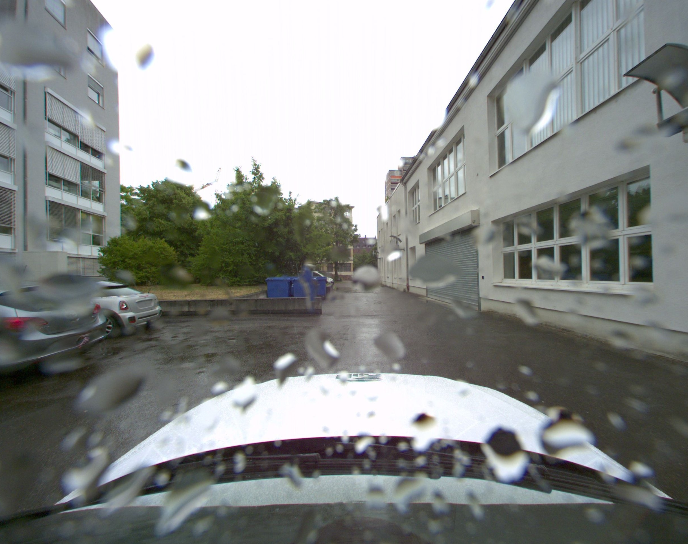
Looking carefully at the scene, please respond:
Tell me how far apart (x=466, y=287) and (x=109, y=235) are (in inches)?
973

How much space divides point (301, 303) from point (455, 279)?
6.94 m

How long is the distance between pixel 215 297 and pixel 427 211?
12.0 meters

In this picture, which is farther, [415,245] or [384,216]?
[384,216]

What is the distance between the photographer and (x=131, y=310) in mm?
7198

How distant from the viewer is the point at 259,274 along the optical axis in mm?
18133

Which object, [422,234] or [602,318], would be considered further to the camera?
[422,234]

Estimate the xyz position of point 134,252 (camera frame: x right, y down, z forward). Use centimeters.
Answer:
(-1238, -115, 1670)

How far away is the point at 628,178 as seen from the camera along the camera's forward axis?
195 inches

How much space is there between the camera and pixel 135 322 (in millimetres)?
7160

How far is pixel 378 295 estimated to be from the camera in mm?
18382

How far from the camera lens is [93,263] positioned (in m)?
19.3

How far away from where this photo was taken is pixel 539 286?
684 cm

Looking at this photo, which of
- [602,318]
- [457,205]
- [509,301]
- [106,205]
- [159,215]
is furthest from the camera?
[159,215]

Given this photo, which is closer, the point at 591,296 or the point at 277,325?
the point at 591,296

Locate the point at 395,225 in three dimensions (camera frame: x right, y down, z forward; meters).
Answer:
(4.92, -4.35, 25.76)

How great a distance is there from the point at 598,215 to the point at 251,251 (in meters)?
16.5

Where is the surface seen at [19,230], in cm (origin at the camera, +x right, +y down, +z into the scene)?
(-1654, -207, 1462)

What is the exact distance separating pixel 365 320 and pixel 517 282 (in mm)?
4858

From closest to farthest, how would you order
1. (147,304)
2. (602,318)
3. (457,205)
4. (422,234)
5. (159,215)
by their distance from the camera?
(602,318), (147,304), (457,205), (422,234), (159,215)

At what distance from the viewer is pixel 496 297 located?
8966 mm

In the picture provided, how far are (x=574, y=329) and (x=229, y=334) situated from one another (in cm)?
957

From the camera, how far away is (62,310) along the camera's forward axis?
4648 millimetres
